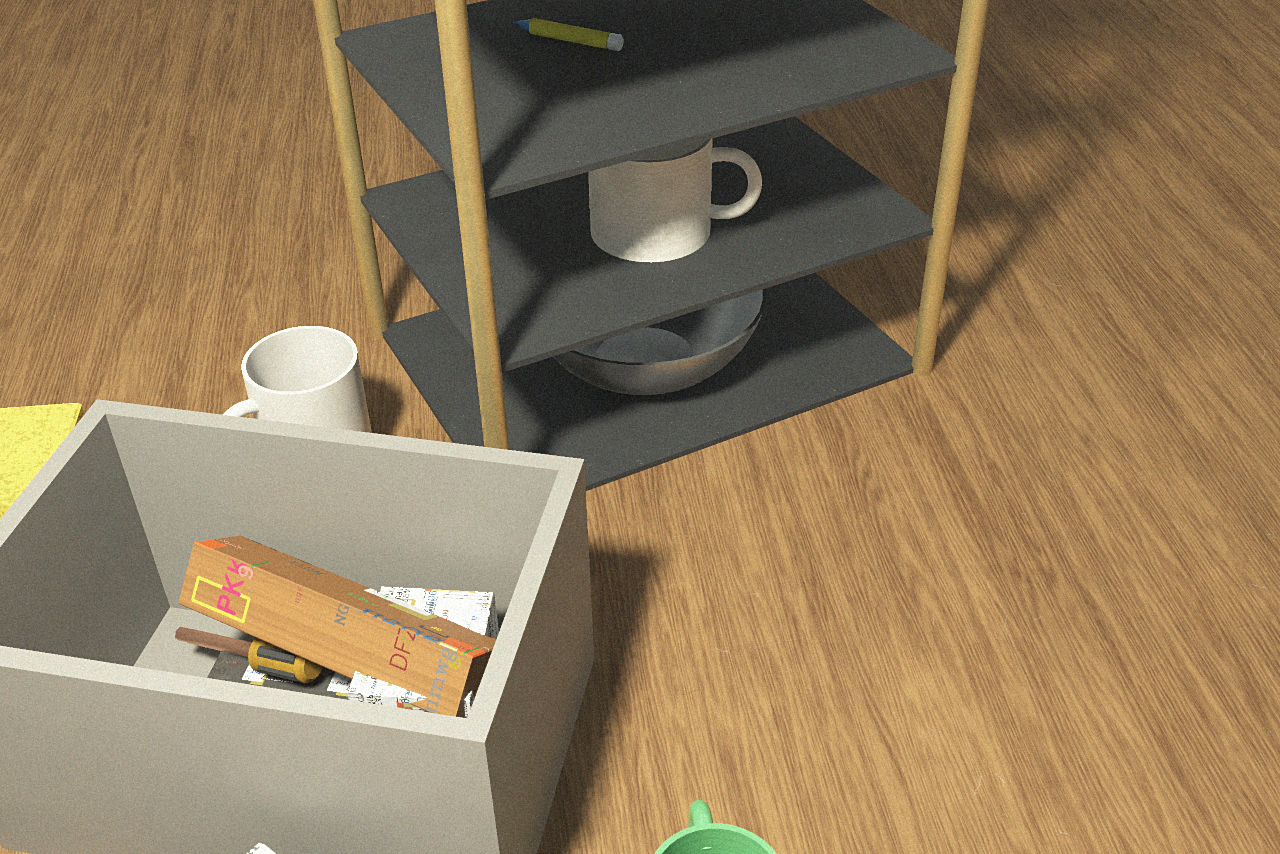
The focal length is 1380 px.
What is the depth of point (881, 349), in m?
1.130
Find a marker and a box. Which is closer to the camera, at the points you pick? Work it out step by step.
Marker: at (572, 33), depth ≈ 97.2 cm
Box: at (336, 621), depth ≈ 77.5 cm
Comparison: 77.5 < 97.2
Answer: box
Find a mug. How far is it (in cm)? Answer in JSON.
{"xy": [663, 202], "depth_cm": 96.6}
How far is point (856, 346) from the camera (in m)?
1.133
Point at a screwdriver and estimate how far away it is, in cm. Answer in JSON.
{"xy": [256, 655], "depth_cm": 81.7}
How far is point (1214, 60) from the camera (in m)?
1.550
